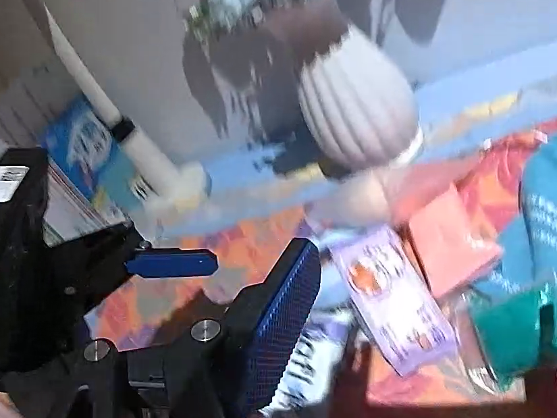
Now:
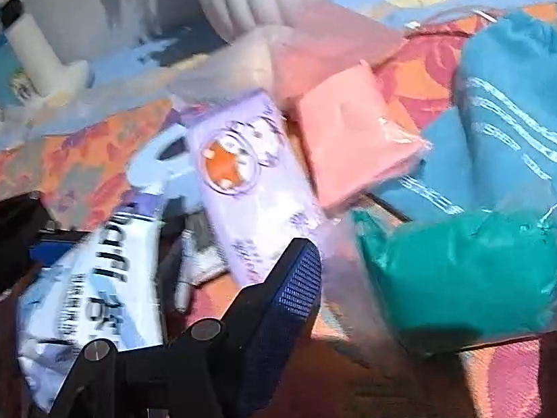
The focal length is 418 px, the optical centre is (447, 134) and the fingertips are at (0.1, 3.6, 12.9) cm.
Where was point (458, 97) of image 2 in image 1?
[523, 207]
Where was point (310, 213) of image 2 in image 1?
[428, 304]
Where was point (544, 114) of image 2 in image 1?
out of view
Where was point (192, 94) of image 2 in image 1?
[326, 219]
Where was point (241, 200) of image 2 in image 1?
[382, 302]
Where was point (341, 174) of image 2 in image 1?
[445, 275]
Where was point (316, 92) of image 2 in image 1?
[421, 215]
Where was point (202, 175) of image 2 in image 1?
[351, 285]
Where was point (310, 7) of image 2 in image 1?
[403, 134]
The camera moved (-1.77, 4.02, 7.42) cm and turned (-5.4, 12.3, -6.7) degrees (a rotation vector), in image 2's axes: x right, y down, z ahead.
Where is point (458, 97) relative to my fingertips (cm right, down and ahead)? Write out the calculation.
Same point in image 1: (523, 207)
Lens distortion: small
Without the rotation = (523, 207) rotated by (5.4, -12.3, 6.7) degrees = (426, 169)
Shift in y = 169 - 97 = 72 px
Pixels from centre = 169 - 134 = 35 px
Depth = (focal length * move down - pixels from centre * move ahead) / shift = (418 * 4.02 - 35 * 7.42) / 72 = (1680.36 - 259.7) / 72 = 1420.66 / 72 = 19.7 cm
Right of the camera = (x - centre x) * depth / focal length = (458 - 447) * 19.7 / 418 = 0.5 cm
Down from the camera = (y - centre y) * depth / focal length = (97 - 134) * 19.7 / 418 = -1.7 cm
From the fingertips = (right, down, depth) - fingertips = (0.5, -1.7, 19.7) - (0.1, 3.6, 12.9) = (0.4, -5.3, 6.8) cm
Between the fingers? no
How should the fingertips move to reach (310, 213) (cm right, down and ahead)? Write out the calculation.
Same point in image 1: (428, 304)
Lens distortion: too large to triangulate
Estimated depth: about 13.8 cm
Right of the camera: about -4.7 cm
Down from the camera: about 2.7 cm
From the fingertips = (right, down, depth) - fingertips = (-4.7, 2.7, 13.8) - (0.1, 3.6, 12.9) = (-4.8, -0.9, 0.9) cm
Between the fingers? maybe
